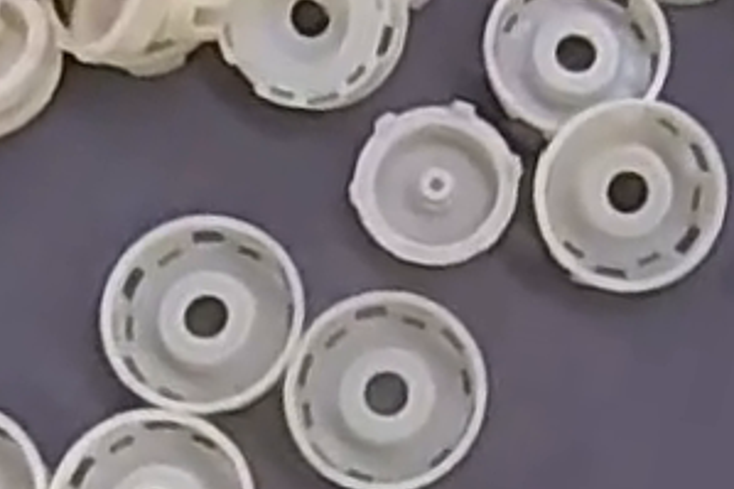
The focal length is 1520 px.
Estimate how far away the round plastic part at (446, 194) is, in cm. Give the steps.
Edges: (349, 184), (519, 183)
Physical span ≈ 5.7 cm
Apparent span = √((519 − 349)² + (184 − 183)²) = 170 px
Distance from the camera = focal length × physical span / apparent span = 1520 × 5.7 / 170 = 51.0 cm
